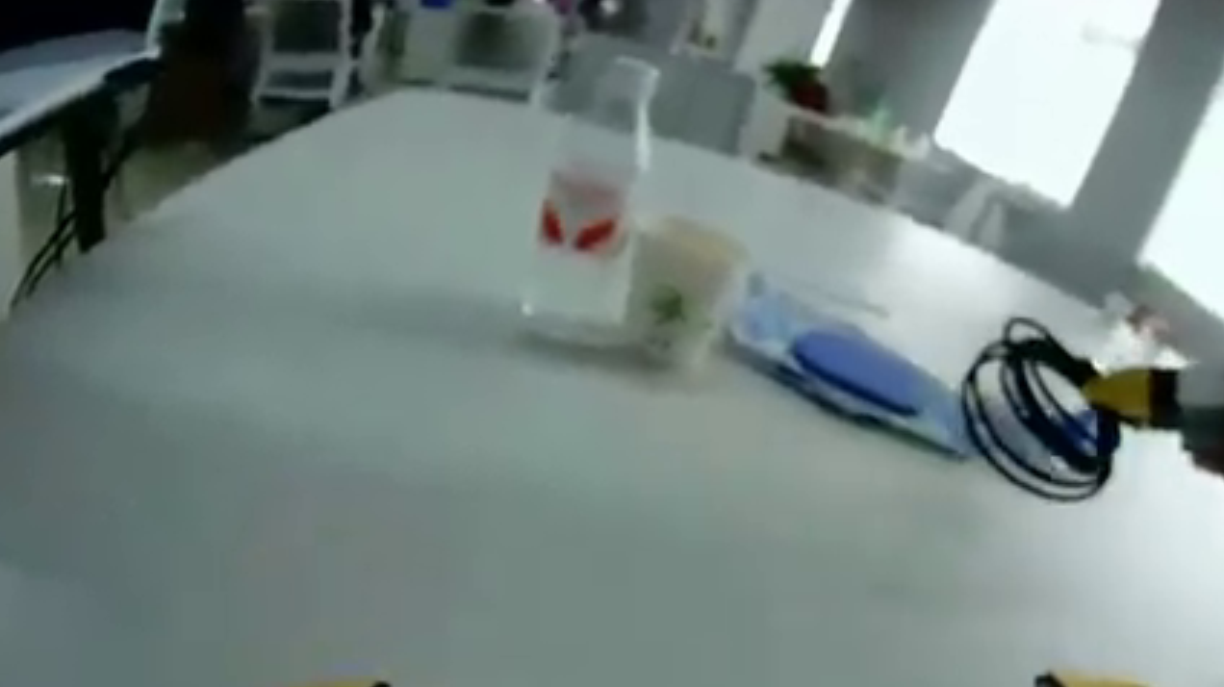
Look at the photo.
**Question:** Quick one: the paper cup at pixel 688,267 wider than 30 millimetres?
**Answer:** yes

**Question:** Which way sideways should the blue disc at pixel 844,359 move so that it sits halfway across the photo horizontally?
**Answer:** left

